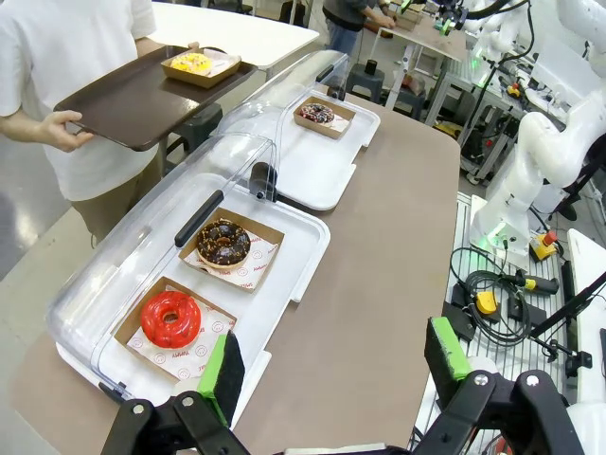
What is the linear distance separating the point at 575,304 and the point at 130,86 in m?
1.055

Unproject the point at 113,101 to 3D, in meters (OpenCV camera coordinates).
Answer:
(-0.372, -0.256, 0.574)

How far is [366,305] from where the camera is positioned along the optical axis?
0.588m

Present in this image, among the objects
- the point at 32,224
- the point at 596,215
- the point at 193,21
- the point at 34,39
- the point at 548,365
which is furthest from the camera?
the point at 596,215

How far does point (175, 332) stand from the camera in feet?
1.504

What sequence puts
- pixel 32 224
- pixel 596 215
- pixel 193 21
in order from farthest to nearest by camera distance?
pixel 596 215
pixel 32 224
pixel 193 21

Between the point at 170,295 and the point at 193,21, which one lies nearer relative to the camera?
the point at 170,295

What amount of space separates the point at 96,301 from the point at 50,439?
0.858 feet

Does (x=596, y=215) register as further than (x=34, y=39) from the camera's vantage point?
Yes

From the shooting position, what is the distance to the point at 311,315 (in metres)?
0.559

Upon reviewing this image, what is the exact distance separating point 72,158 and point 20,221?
54.88 inches

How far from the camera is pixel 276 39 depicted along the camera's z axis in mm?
1349

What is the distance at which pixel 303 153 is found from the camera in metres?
0.806

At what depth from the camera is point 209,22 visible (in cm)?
140.3

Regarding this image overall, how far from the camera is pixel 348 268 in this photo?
630 mm

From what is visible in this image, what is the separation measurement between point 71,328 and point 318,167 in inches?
24.02

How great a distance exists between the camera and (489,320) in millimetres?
766

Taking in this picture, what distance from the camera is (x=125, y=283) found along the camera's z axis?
1.157 ft

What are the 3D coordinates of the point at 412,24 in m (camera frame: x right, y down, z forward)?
(0.812, -1.523, 2.115)

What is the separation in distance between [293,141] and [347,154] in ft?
0.450

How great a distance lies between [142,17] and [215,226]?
0.587 metres

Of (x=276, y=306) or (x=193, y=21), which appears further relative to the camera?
(x=193, y=21)

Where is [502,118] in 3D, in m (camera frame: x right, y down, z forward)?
(1.516, -0.860, 2.195)
